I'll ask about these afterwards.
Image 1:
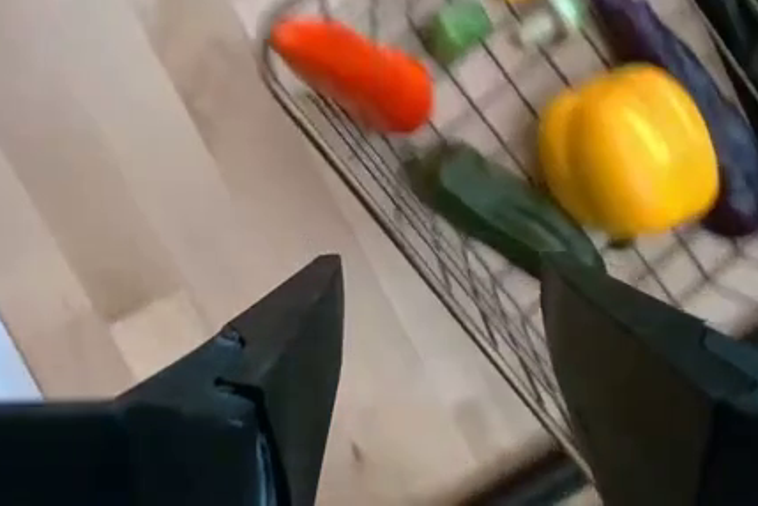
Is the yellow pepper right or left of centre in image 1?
right

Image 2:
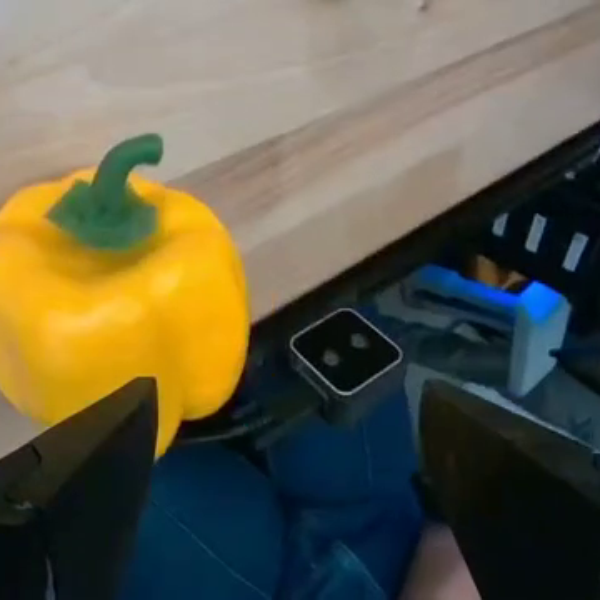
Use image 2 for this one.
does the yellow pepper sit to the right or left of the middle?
left

